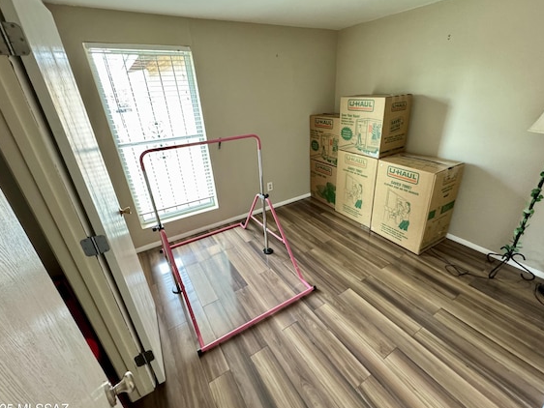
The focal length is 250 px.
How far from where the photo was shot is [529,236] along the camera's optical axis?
1.95 m

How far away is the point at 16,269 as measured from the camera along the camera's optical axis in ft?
1.42

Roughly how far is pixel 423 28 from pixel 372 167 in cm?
134

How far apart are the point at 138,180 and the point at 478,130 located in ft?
10.4

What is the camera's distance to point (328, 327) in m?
1.71

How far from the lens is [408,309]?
1.78m

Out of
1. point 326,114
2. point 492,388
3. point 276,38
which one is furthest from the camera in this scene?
point 326,114

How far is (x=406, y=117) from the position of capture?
249 cm

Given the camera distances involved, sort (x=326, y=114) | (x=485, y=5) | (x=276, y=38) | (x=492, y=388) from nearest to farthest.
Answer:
(x=492, y=388) < (x=485, y=5) < (x=276, y=38) < (x=326, y=114)

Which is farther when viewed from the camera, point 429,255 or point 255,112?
point 255,112

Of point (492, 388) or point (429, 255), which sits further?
point (429, 255)

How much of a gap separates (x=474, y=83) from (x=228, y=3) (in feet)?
6.94

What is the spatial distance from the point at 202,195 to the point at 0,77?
225 cm

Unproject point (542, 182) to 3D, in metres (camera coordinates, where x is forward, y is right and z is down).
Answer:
(1.69, 1.95, -0.16)

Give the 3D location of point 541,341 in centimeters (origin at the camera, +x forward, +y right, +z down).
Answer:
(150, 170, 87)

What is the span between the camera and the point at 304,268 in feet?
7.44

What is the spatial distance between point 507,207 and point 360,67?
6.89 ft

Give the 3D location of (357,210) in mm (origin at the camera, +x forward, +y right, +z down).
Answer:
(2888, 1023, 71)

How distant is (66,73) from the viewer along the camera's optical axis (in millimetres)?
1254

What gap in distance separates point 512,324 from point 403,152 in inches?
68.4

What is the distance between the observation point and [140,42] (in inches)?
84.2

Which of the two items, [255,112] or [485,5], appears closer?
[485,5]

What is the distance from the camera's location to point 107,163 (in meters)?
2.30
